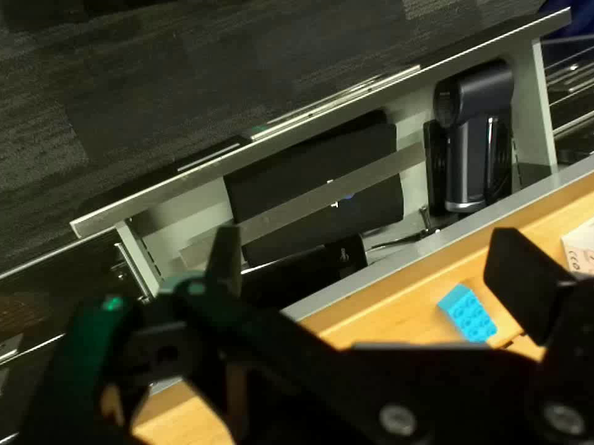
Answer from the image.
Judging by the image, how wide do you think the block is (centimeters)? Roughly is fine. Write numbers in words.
Three centimetres.
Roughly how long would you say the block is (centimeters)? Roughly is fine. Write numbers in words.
Six centimetres.
